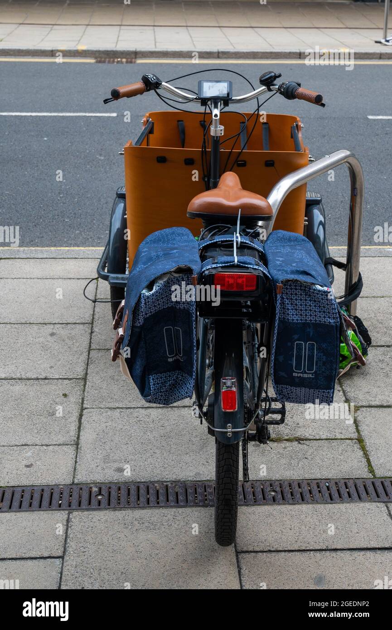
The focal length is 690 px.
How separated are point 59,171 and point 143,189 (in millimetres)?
3968

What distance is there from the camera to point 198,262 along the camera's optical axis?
94.4 inches

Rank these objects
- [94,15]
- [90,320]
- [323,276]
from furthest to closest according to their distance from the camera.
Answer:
[94,15] → [90,320] → [323,276]

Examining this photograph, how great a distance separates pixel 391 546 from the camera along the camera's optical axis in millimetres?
2957

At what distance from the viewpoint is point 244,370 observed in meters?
2.68

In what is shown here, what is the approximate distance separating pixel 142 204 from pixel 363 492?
6.38ft

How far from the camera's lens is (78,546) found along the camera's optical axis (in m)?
2.93

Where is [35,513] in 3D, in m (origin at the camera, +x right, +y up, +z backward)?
(-0.72, -0.89, -3.11)

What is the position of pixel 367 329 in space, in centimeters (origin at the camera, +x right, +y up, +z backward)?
(115, -10, -462)

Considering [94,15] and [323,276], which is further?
[94,15]

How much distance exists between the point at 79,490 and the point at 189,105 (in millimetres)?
5463

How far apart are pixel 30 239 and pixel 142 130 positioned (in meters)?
2.22

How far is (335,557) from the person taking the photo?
9.53 feet

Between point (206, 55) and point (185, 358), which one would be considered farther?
point (206, 55)

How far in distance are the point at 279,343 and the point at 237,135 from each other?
2.08 meters

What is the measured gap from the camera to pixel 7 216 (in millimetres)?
6484

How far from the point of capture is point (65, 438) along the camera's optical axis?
3.59 m

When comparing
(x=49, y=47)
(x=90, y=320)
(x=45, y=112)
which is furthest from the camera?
(x=49, y=47)

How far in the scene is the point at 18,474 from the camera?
3.35 m

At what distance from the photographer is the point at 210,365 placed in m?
2.87

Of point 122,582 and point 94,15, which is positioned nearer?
point 122,582

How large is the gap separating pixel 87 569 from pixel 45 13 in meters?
15.4

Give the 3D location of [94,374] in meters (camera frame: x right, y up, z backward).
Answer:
(-0.61, -0.36, -4.15)
